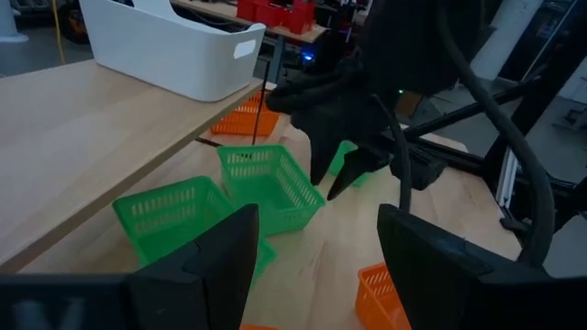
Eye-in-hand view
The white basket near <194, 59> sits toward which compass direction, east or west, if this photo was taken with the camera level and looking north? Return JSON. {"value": "west"}
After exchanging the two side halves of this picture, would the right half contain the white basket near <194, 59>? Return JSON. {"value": "yes"}
